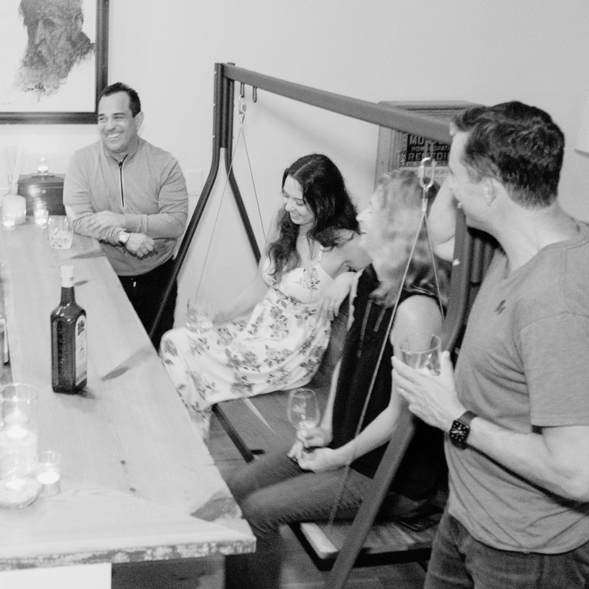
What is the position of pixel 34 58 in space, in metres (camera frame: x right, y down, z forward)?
(-1.17, -1.06, 3.46)

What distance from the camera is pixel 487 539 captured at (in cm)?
137

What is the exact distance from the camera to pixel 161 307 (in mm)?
3420

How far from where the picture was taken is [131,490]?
135 cm

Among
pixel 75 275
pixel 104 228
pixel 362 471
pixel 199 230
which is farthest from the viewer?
pixel 199 230

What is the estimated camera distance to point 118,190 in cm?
336

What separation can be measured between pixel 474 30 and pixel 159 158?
5.94 feet

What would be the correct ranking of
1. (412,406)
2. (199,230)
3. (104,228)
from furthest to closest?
(199,230)
(104,228)
(412,406)

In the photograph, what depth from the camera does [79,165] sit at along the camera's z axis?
329cm

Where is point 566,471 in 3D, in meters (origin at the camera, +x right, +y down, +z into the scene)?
(0.42, 0.28, 1.20)

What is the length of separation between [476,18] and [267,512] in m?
3.05

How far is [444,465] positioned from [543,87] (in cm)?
296

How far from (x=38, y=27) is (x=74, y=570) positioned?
2.80 m

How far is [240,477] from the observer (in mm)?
2049

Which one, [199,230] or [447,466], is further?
[199,230]

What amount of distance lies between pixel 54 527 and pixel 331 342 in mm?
1418

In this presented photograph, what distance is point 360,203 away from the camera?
405 cm

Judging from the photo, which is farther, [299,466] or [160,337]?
[160,337]

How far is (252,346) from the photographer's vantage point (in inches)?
103

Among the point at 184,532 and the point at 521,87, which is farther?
the point at 521,87

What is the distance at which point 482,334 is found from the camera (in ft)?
4.34

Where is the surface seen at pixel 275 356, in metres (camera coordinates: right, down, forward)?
(-0.06, 0.21, 2.56)

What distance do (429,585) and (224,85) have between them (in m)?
2.34
